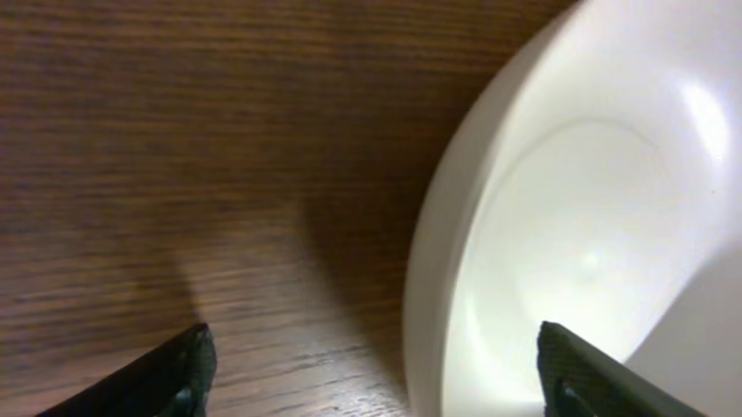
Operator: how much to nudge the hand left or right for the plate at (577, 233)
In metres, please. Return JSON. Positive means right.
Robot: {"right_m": 0.084}
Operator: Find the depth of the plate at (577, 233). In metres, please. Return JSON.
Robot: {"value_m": 0.150}
